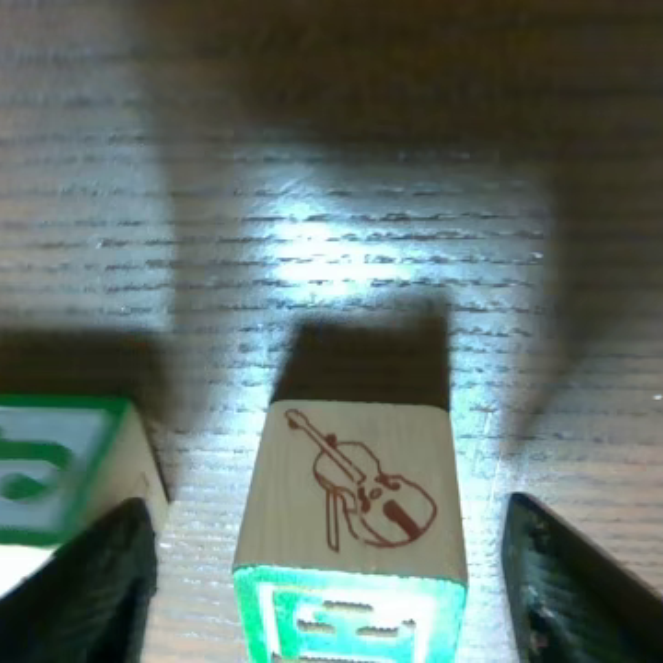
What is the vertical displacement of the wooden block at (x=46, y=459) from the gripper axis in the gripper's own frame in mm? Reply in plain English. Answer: Estimate: 16 mm up.
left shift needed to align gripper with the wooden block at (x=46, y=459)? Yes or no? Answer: Yes.
